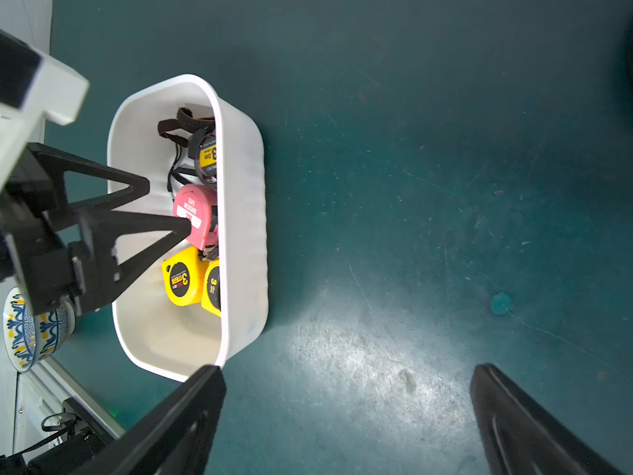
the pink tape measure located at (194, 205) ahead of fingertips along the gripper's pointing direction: 20 cm
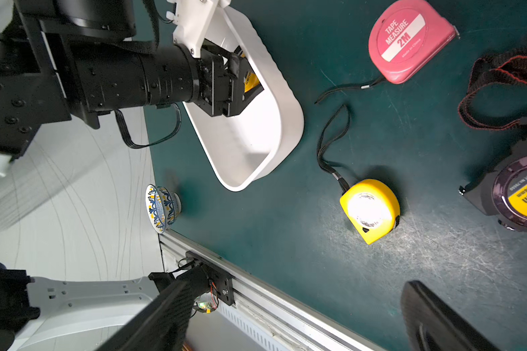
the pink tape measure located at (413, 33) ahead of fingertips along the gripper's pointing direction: 17 cm
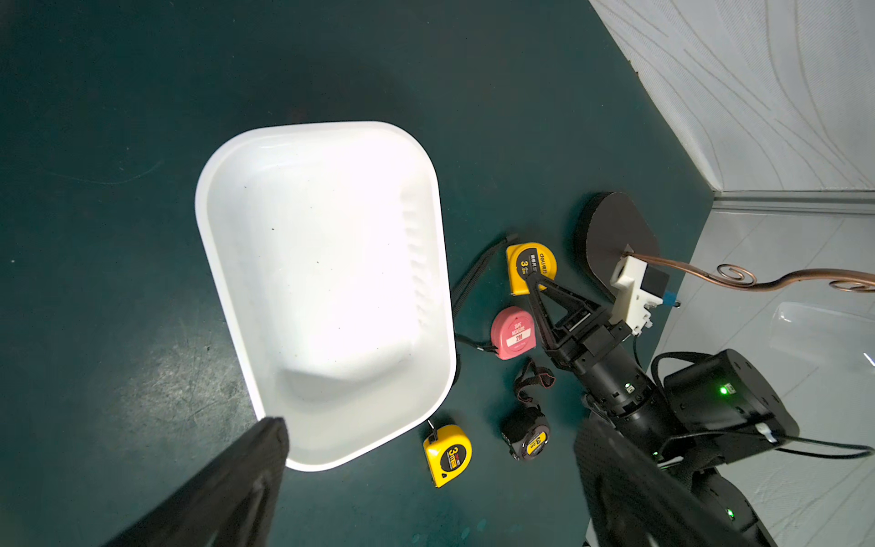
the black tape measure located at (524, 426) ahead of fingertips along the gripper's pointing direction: 21 cm
